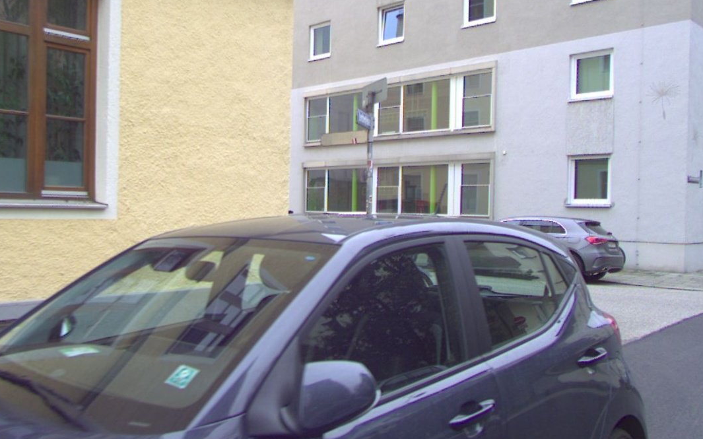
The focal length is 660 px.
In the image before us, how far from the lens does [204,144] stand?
6.40m

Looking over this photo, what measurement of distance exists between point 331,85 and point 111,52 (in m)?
20.2

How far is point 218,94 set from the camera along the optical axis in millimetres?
6544

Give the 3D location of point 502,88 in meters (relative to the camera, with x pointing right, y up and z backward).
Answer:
(4.46, 3.87, -21.08)

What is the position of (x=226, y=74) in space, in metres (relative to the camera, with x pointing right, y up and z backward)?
(-1.29, 1.43, -6.57)

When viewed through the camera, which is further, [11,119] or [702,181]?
[702,181]

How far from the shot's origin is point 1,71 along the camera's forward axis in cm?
536

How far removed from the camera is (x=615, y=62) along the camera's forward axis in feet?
62.9

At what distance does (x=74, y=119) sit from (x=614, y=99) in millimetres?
16582

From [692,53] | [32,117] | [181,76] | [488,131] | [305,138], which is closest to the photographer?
[32,117]

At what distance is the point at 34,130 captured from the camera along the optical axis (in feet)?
17.0

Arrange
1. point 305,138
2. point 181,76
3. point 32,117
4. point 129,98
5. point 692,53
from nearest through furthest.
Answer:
point 32,117
point 129,98
point 181,76
point 692,53
point 305,138

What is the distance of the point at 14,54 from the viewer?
17.8 feet

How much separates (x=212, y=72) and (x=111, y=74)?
1161mm

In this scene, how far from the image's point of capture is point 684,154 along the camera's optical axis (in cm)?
1812

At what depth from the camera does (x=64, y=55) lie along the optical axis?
5488 mm

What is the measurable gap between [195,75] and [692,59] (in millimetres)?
15475

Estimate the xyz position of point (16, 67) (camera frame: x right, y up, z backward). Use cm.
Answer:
(-295, 130, -537)

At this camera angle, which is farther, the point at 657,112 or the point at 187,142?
the point at 657,112

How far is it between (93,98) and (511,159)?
16.9 m

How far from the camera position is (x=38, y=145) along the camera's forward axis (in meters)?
5.20

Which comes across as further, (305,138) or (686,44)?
(305,138)

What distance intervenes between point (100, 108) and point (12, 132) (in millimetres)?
789
